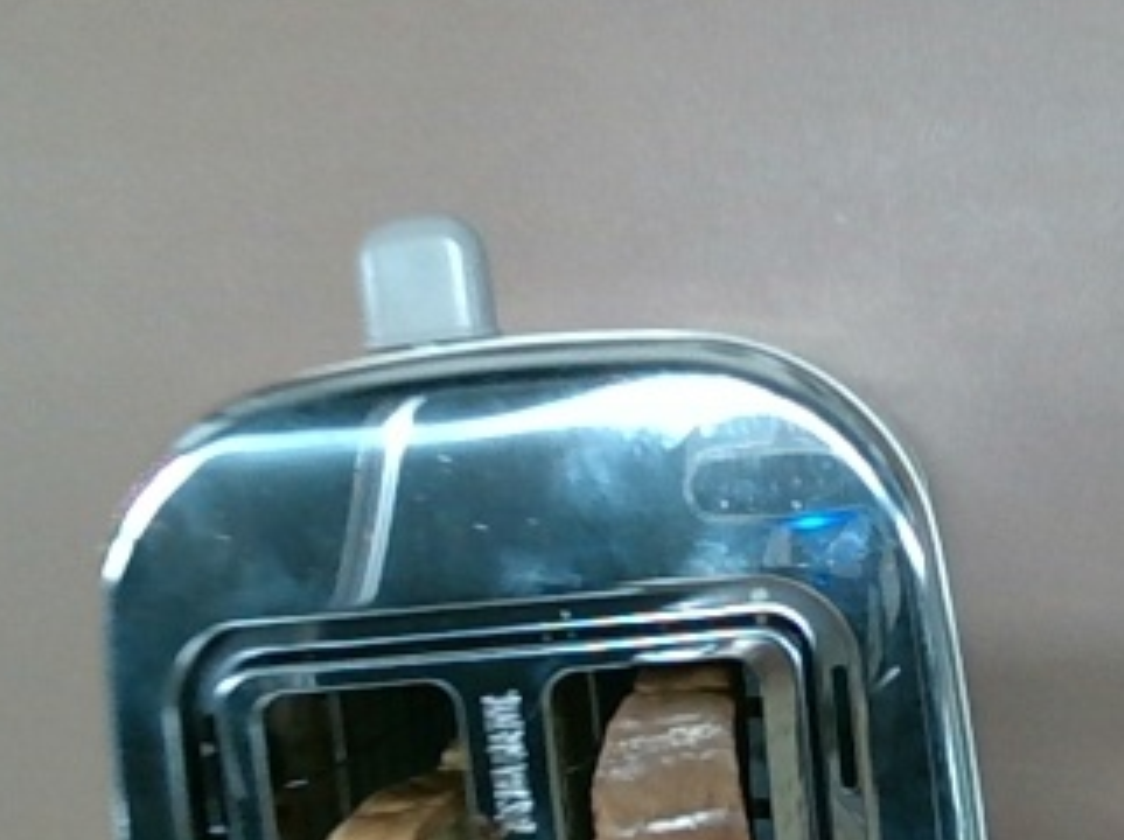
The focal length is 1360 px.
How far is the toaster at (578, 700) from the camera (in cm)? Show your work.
True size ≈ 14.8 cm
Edge pixels: (115, 726), (961, 680)
Size in the image = sqrt((961 - 115)^2 + (726 - 680)^2) = 847 px
Depth = focal length * true size / size in the image = 1360 * 14.8 / 847 = 23.8 cm
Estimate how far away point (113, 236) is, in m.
0.42
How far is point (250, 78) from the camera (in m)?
0.41
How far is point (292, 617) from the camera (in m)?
0.23
